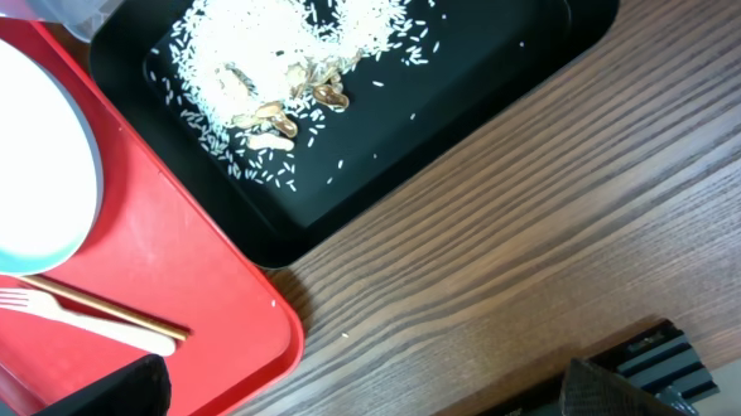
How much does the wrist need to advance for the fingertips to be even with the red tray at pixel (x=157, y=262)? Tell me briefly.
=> Approx. 22.1cm.
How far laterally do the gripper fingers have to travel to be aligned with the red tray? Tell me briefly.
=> Roughly 17.3cm left.
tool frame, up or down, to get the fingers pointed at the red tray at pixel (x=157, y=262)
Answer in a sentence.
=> You'd move down.
